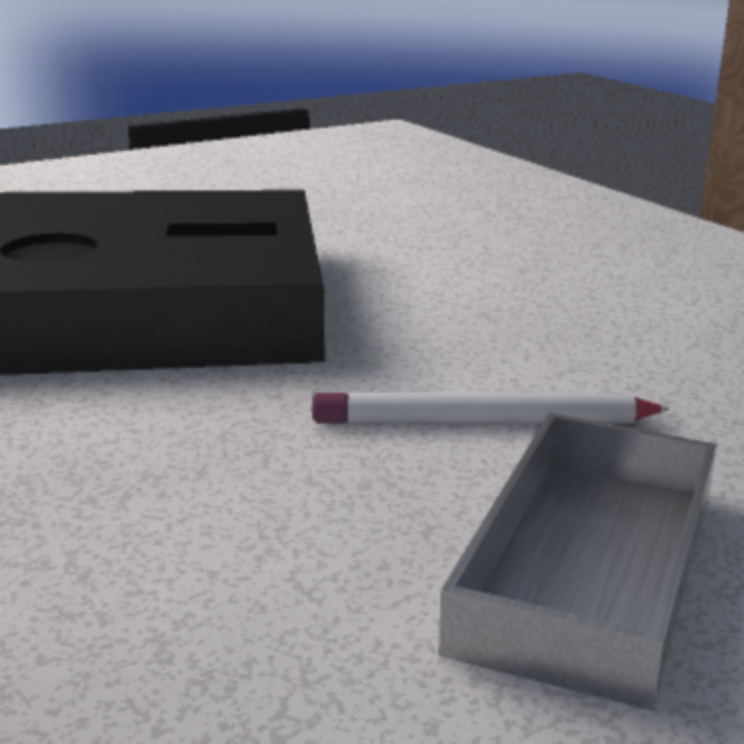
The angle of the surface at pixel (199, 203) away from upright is 90°.
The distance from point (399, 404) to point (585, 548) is 7.3 cm.
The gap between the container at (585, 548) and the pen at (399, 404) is 2.0 cm.
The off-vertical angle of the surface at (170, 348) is 0°.
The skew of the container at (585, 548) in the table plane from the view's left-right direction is 67°.
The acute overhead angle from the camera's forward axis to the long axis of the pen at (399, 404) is 90°.
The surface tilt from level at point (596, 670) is 90°.
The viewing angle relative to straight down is 65°.
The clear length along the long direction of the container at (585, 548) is 7.4 cm.
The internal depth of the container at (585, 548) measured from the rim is 1.3 cm.
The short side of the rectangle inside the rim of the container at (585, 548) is 3.7 cm.
